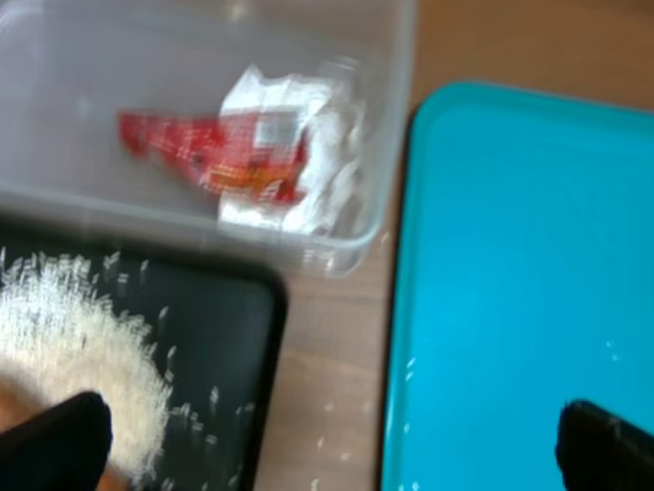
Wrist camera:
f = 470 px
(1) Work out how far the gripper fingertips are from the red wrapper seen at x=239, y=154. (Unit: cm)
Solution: Around 24.8 cm, I'd say.
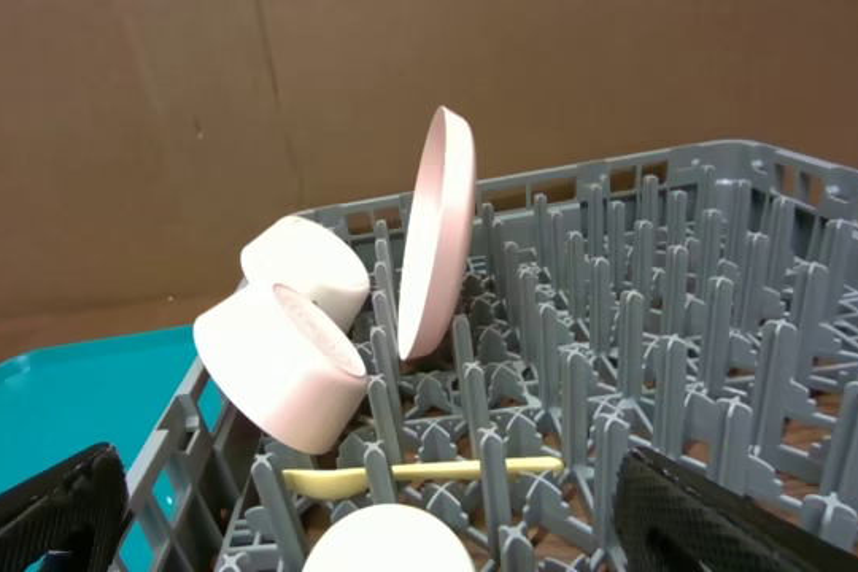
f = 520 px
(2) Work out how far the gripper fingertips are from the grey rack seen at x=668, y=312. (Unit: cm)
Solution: Around 37.7 cm, I'd say.
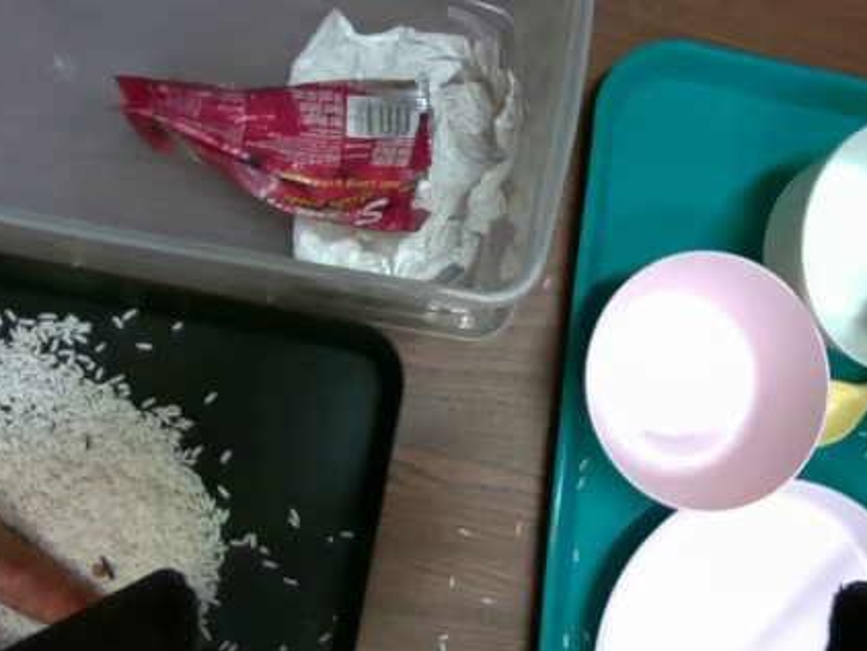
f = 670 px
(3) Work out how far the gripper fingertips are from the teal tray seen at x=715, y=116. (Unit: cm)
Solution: Around 34.4 cm, I'd say.
